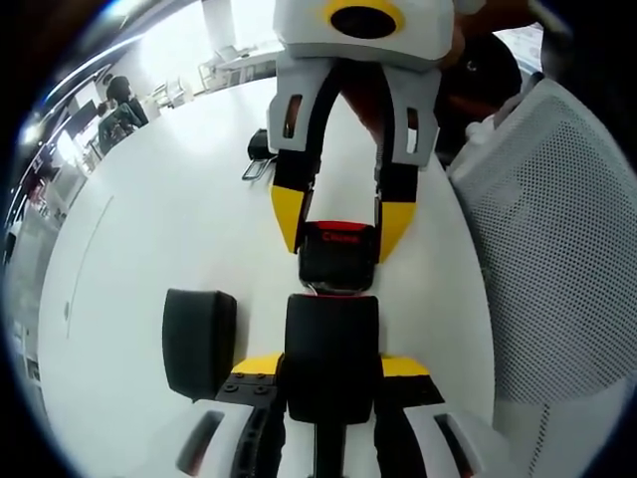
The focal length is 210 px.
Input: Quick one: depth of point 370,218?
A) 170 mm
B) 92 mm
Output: A
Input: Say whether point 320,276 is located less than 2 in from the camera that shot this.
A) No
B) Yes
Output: A
